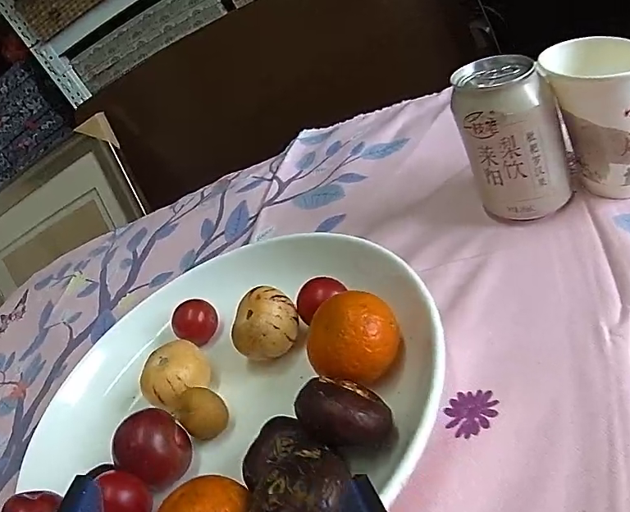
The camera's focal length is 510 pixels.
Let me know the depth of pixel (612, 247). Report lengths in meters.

~0.247 meters

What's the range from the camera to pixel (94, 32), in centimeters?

~107.0 centimeters

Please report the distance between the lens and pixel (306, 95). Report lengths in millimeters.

~1048 millimeters

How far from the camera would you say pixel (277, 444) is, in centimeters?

~19.9 centimeters

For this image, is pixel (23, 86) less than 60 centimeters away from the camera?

no

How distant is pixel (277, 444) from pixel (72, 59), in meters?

~1.190 meters

